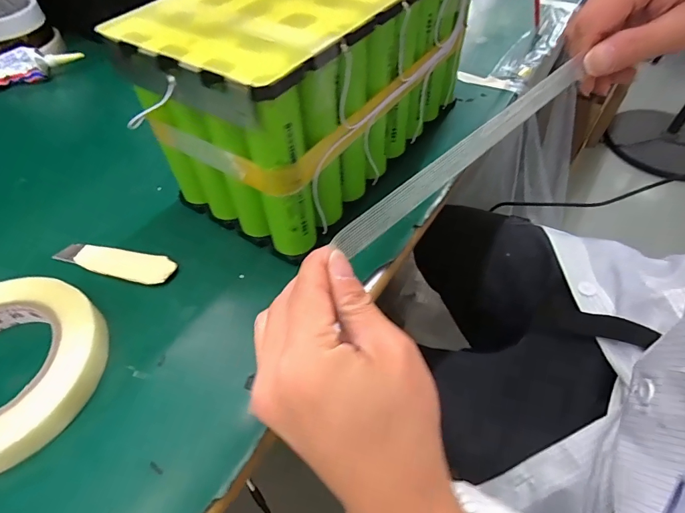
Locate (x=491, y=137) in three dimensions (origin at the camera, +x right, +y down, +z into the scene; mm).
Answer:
(94, -75, 252)

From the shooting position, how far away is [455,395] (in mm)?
462

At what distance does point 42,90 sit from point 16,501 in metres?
0.485

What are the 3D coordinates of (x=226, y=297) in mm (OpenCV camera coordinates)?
(-83, 30, 288)

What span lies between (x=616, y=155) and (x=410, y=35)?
148.2 centimetres

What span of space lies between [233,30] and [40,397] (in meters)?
0.239

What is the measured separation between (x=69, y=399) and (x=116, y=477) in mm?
56

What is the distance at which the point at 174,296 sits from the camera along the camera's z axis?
11.35 inches

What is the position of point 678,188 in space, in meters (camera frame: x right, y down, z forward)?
(1.211, -0.245, 1.444)

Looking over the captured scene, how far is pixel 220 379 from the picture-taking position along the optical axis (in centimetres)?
25.1

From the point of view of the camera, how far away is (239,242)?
1.053ft

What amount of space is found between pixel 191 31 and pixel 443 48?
209 mm

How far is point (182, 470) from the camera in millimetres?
218

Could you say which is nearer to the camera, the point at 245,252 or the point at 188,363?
the point at 188,363

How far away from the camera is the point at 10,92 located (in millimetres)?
482

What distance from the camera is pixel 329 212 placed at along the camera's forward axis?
0.311 meters

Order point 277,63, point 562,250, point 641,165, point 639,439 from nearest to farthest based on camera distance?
point 277,63
point 639,439
point 562,250
point 641,165

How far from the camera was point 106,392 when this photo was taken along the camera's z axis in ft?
0.815

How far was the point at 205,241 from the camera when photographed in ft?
1.065

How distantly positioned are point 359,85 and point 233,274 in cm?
16.1

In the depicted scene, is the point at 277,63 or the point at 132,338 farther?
the point at 132,338

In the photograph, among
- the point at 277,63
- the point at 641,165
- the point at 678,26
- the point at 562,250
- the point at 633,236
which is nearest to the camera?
the point at 277,63

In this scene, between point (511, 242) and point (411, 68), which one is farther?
point (511, 242)
